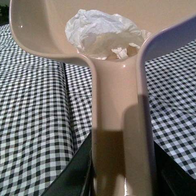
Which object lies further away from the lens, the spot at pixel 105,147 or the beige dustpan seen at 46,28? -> The beige dustpan seen at 46,28.
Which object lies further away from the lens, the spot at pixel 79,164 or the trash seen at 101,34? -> The trash seen at 101,34.
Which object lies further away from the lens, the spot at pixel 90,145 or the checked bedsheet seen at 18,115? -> The checked bedsheet seen at 18,115.
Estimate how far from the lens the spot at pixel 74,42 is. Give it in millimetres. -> Approx. 156 millimetres.
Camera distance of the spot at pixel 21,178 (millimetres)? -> Approx. 344 millimetres.
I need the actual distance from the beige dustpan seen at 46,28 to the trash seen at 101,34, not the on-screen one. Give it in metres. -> Approx. 0.104 metres.
